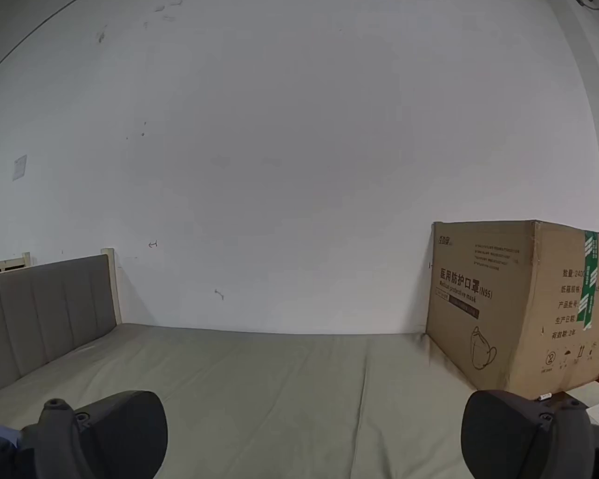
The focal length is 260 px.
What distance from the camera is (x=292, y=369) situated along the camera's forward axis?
764mm

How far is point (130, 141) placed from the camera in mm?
1120

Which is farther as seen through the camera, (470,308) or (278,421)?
(470,308)

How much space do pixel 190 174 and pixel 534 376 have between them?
1.440 metres

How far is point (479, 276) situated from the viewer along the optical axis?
2.211ft

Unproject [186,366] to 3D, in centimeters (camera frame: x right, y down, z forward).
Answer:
(-37.8, 40.7, 75.1)

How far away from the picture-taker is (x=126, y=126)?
1120mm

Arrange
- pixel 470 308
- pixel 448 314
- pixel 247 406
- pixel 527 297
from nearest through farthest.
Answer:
pixel 527 297
pixel 247 406
pixel 470 308
pixel 448 314

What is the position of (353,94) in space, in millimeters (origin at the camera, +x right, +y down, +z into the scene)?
(226, -642, 1045)

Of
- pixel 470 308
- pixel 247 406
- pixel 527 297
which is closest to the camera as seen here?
pixel 527 297

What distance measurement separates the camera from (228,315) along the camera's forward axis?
111.0cm

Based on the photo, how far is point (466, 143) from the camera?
100.7 centimetres

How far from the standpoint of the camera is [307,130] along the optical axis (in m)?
1.065

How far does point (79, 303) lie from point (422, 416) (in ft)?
4.283

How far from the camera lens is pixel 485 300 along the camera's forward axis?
63.0 cm

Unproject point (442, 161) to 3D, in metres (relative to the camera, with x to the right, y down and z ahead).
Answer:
(0.619, -0.357, 1.024)

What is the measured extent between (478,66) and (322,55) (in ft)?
2.649

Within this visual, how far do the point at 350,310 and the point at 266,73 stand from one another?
1128mm

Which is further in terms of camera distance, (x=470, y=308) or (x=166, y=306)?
(x=166, y=306)

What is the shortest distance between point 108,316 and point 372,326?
1.255 metres

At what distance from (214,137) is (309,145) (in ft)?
1.378

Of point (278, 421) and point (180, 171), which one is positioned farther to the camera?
point (180, 171)

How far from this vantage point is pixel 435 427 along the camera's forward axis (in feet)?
1.454
